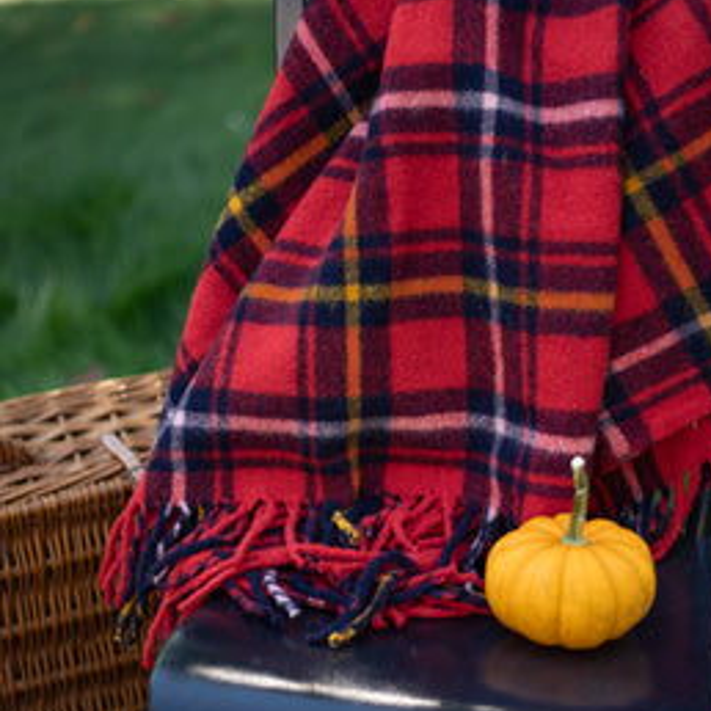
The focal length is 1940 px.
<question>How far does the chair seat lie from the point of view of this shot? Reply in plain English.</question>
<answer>Roughly 1.25 metres.</answer>
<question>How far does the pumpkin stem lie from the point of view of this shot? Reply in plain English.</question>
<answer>Roughly 1.31 metres.</answer>
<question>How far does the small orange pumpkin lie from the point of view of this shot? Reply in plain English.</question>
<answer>Roughly 1.27 metres.</answer>
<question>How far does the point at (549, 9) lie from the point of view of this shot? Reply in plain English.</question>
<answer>Roughly 1.46 metres.</answer>
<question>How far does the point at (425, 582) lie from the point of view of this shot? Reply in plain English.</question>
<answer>Roughly 1.36 metres.</answer>
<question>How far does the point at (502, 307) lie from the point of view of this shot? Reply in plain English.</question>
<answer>Roughly 1.46 metres.</answer>
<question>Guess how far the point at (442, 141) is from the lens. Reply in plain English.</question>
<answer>Roughly 1.46 metres.</answer>
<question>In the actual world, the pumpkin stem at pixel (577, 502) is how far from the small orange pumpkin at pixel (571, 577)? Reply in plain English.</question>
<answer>The distance is about 0.06 metres.</answer>
